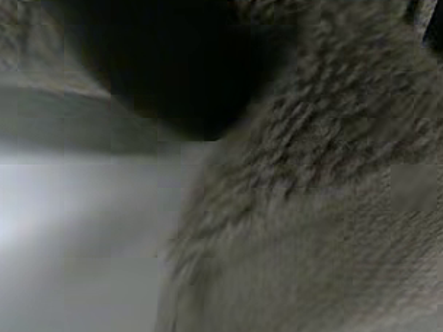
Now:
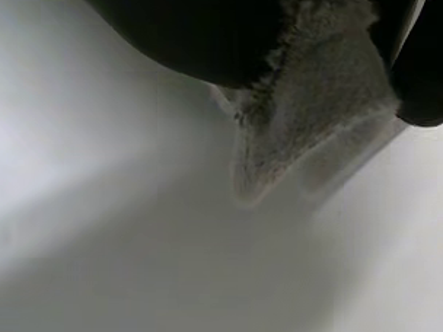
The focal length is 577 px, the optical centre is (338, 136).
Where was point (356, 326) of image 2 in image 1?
out of view
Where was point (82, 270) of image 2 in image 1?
out of view
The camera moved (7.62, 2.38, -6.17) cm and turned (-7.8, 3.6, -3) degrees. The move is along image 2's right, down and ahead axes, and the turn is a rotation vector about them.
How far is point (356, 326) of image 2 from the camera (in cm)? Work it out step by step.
In image 1: out of view, so can't triangulate
Depth ~ 22.5 cm
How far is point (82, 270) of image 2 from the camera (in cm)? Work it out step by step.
In image 1: out of view, so can't triangulate
Depth ~ 18.1 cm
